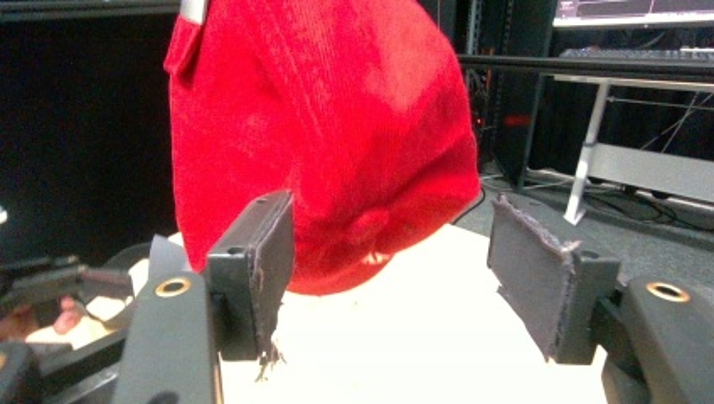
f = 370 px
Is the spot at (516, 298) nearer than 0.2 metres to the camera or not? Reply YES or NO.
Answer: YES
Straight-line distance, the spot at (79, 143) to the spot at (514, 180)? Roughly is fine. Tell me briefly.
Answer: It's about 1.69 metres.
Can you see whether the spot at (623, 349) or the spot at (489, 96) is farther from the camera? Tell me briefly.
Answer: The spot at (489, 96) is farther.
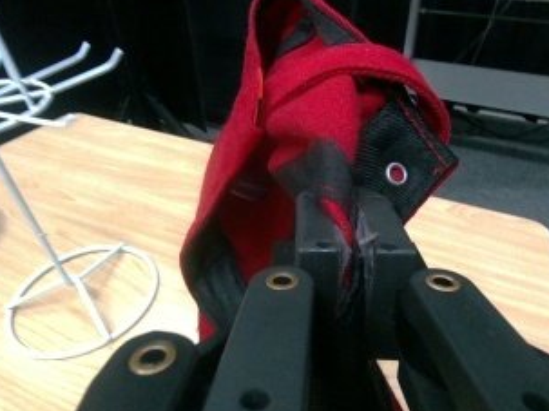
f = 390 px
Is the spot at (15, 395) nearer than 0.6 metres to the camera or not? Reply YES or NO.
Answer: YES
Straight-line distance, the spot at (337, 353) to the spot at (482, 75)? Roughly is fine. Tell me briefly.
Answer: It's about 1.65 metres.
Can you see whether the spot at (147, 301) or the spot at (482, 75) is farther from the camera? Tell me briefly.
Answer: The spot at (482, 75) is farther.
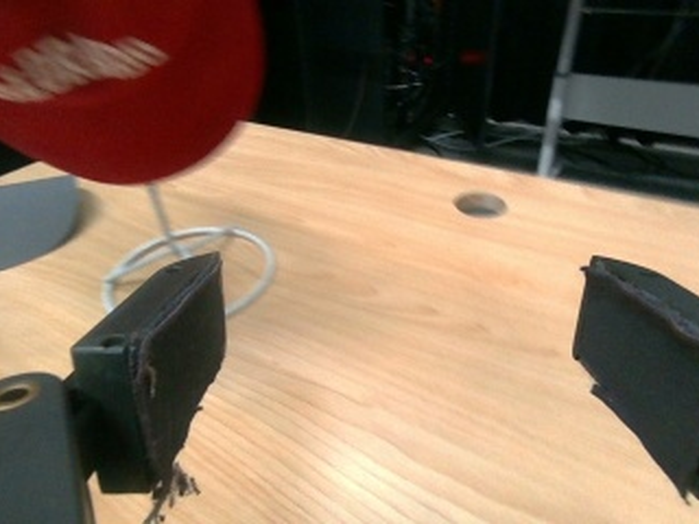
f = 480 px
Is the spot at (665, 217) nearer than 0.3 metres to the camera or not? Reply YES or NO.
Answer: NO
Straight-line distance, the spot at (195, 376) to the spot at (676, 324)? Roughly is fine. Tell me briefly.
Answer: It's about 0.08 metres.
Can you see whether the spot at (597, 140) or the spot at (337, 346) is farther from the camera? Tell me briefly.
Answer: The spot at (597, 140) is farther.
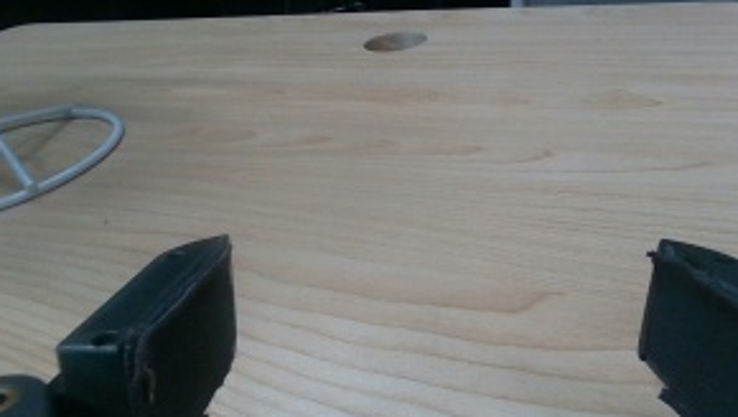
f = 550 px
Is the spot at (482, 296) nearer than 0.076 metres to the camera or not? Reply YES or NO.
Answer: NO
Straight-line distance, the spot at (632, 123) to the spot at (647, 8)? Roughly is fine. Tell me briefly.
Answer: It's about 0.20 metres.
Can you see whether the spot at (647, 8) or the spot at (367, 334) is farther from the camera? Tell me briefly.
Answer: The spot at (647, 8) is farther.
